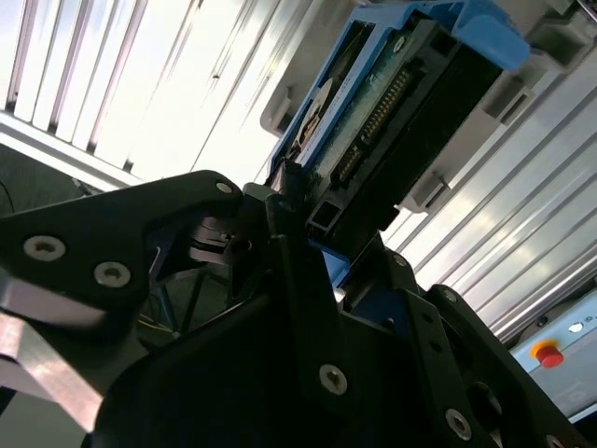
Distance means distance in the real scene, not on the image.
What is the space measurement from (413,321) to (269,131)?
300mm

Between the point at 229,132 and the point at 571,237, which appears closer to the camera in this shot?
the point at 229,132

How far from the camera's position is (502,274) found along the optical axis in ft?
1.558

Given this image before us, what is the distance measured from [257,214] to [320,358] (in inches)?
2.31

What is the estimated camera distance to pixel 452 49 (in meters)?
0.097

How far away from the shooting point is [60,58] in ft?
1.104

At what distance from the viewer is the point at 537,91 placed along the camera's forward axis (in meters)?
0.354

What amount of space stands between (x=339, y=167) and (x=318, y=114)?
0.072m

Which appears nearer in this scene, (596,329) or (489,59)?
(489,59)

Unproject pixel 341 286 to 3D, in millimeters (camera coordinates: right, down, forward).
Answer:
(16, 24, 136)

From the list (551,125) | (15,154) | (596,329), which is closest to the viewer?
(551,125)

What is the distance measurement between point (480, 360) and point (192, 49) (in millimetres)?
335

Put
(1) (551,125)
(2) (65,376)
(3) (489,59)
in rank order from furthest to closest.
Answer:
(1) (551,125) > (3) (489,59) > (2) (65,376)

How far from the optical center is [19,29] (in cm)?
32.4

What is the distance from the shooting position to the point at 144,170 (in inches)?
15.62

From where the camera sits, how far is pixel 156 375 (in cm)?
6.1

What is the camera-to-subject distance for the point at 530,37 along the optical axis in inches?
12.50

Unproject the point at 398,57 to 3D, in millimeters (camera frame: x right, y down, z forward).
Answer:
(30, -48, 109)

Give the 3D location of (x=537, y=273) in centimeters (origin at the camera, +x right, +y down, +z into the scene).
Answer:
(31.2, 6.7, 47.4)

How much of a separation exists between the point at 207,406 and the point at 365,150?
8.3 cm

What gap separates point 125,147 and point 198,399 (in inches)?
14.81

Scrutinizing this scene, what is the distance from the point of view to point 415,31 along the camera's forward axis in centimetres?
10.5

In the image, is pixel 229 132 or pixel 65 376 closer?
pixel 65 376
